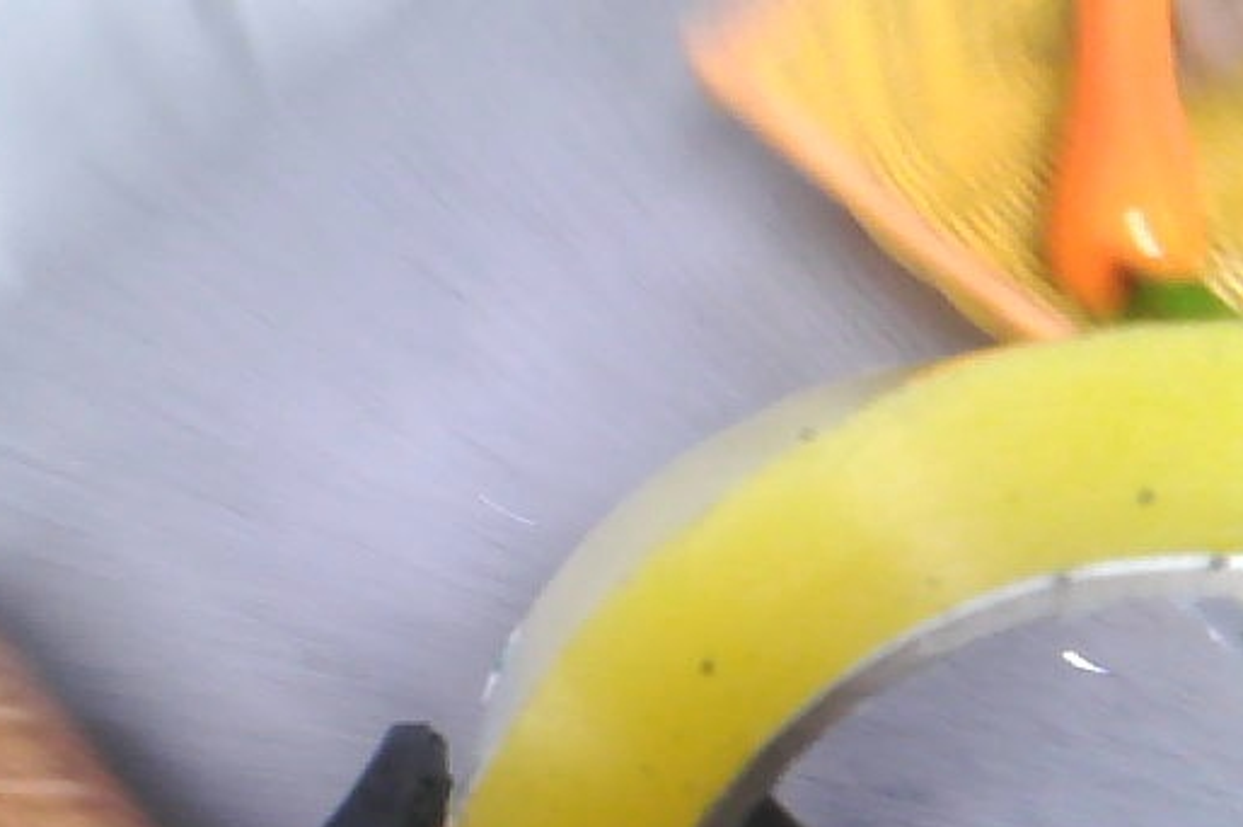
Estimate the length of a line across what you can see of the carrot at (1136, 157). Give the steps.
Real size ~ 3.8 cm
Edge pixels: (1060, 157), (1193, 157)
Size in pixels = 1193 - 1060 = 133 px
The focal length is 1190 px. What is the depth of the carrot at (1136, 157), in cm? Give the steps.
Depth = focal length * real size / size in pixels = 1190 * 3.8 / 133 = 34.0 cm
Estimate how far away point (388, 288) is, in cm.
40.0
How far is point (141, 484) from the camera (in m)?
0.38
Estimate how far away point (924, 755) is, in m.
0.33
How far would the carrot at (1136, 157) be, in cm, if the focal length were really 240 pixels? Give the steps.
Depth = focal length * real size / size in pixels = 240 * 3.8 / 133 = 6.9 cm
